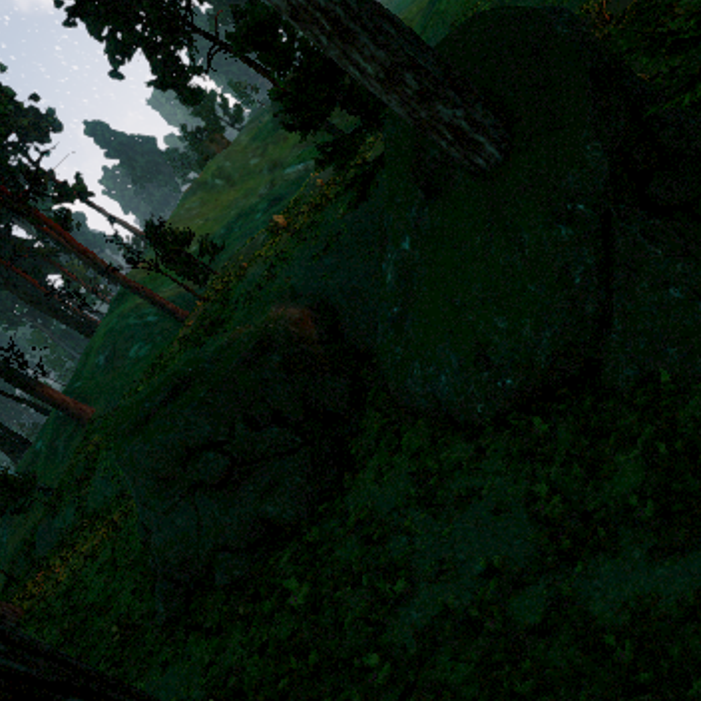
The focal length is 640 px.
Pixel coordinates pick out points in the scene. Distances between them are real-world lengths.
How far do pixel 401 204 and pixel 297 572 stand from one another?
947 centimetres

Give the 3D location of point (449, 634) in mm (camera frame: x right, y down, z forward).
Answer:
(1660, 4757, 10712)

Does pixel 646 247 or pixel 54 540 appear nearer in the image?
pixel 646 247

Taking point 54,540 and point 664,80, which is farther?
point 54,540

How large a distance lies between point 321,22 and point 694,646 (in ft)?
43.3

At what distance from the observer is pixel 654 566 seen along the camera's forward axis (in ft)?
31.5

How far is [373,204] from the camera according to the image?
80.4 ft

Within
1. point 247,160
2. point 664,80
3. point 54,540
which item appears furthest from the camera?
point 247,160

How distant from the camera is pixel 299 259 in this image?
24.7 m

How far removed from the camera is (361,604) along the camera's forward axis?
482 inches

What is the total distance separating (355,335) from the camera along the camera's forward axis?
2065cm

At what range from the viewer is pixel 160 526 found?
16.8 meters

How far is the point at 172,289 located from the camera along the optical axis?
48.1m

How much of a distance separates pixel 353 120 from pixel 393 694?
179 feet

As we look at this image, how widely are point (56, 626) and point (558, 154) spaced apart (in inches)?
794

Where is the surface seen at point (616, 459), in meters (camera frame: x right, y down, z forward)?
(4.94, 2.01, 11.77)

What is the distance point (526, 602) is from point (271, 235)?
23848mm

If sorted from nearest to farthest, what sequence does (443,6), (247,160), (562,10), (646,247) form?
(646,247)
(562,10)
(443,6)
(247,160)

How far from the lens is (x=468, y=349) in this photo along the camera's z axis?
14.1 metres

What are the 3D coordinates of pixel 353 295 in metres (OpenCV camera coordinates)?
(0.11, -1.82, 21.11)

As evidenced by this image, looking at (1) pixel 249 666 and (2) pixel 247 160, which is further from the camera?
(2) pixel 247 160

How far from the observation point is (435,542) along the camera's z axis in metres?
12.5

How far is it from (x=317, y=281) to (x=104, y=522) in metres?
11.7
